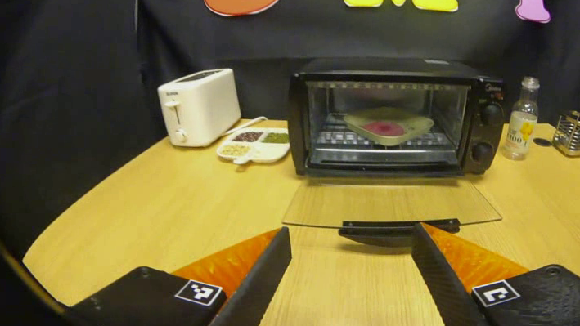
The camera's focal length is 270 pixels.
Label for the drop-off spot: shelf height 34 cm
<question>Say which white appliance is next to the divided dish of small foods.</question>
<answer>A white toaster</answer>
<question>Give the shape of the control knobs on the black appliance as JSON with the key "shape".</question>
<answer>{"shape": "round"}</answer>
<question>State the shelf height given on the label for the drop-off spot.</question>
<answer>The shelf height is 34 cm.</answer>
<question>What depth would a depth sensor at the camera report for the spot at (163, 213)? [inches] Answer in a sentence.</question>
<answer>The spot at (163, 213) has a depth from the camera of 14.9 inches.</answer>
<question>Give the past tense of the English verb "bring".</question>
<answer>Brought</answer>
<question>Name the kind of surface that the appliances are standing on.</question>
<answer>A light wooden table</answer>
